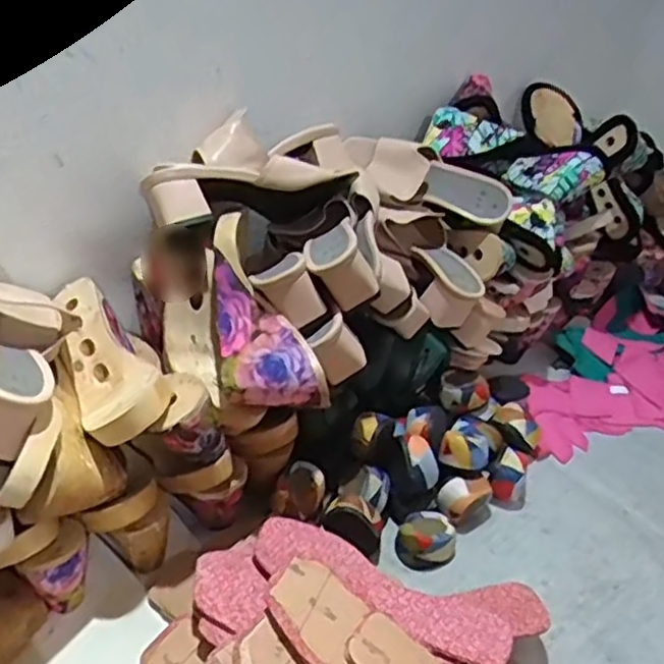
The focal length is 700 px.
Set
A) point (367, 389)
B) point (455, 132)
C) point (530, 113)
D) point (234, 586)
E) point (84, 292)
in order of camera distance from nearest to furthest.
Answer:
point (234, 586), point (84, 292), point (367, 389), point (455, 132), point (530, 113)

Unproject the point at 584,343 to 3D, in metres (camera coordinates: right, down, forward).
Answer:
(0.370, 0.017, 1.026)

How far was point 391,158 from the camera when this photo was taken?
0.859 metres

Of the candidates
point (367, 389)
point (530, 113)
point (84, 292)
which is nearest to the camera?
point (84, 292)

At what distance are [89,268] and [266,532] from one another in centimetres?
32.7

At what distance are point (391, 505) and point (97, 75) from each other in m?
0.524

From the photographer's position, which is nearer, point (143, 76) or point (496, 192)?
point (143, 76)

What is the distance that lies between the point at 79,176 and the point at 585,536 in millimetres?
650

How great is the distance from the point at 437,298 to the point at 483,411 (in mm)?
166

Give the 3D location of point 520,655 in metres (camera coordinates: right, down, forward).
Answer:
(0.174, 0.298, 0.644)

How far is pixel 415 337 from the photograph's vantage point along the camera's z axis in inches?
32.35

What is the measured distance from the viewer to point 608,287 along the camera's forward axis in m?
1.081

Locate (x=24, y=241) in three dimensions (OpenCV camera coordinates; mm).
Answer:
(-295, -87, 673)

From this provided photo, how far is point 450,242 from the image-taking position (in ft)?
2.842

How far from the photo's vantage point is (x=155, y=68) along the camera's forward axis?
66.5cm

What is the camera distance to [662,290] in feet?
3.868

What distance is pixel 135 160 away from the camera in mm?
718

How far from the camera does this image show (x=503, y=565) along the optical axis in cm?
72.7

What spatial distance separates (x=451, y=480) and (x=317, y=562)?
210mm

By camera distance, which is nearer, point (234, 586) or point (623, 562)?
point (234, 586)

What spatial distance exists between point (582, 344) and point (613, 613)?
423mm

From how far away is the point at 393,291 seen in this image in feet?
2.451

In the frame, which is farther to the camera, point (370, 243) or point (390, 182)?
point (390, 182)
